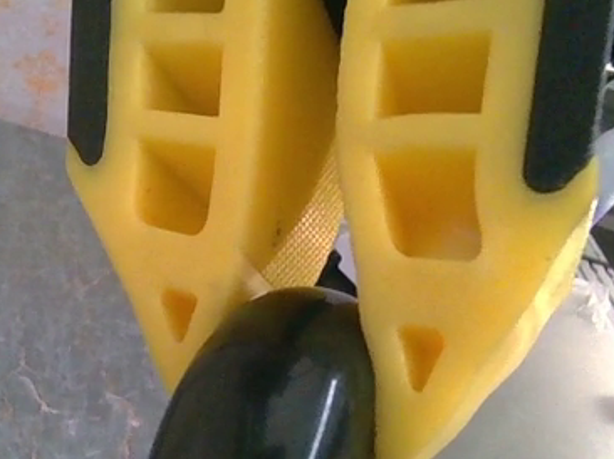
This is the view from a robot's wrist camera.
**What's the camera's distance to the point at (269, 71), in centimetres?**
Around 7.6 centimetres.

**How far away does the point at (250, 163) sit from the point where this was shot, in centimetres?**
Around 7.4 centimetres.

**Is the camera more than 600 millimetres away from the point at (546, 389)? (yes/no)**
yes

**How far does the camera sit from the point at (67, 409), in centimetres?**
The camera is 45.8 centimetres from the point at (67, 409).

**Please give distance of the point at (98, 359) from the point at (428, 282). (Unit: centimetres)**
Estimated: 48.0 centimetres.

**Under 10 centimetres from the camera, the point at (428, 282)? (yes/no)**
yes

